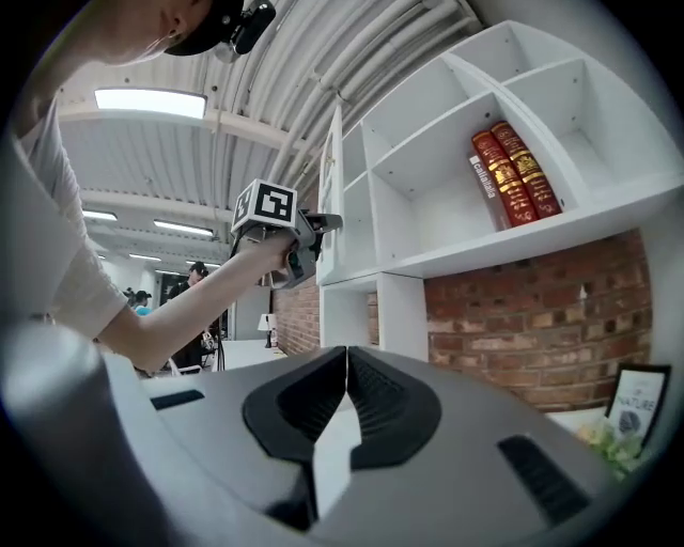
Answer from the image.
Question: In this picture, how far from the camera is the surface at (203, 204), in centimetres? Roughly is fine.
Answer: I'd estimate 229 centimetres.

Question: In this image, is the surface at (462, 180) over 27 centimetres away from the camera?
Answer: Yes

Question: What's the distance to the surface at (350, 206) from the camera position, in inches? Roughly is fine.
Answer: 25 inches.

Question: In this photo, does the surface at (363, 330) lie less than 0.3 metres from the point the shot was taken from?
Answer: No

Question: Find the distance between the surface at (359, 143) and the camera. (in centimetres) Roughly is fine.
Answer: Estimated at 63 centimetres.

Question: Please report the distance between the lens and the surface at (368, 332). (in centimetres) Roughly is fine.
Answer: Close to 67 centimetres.

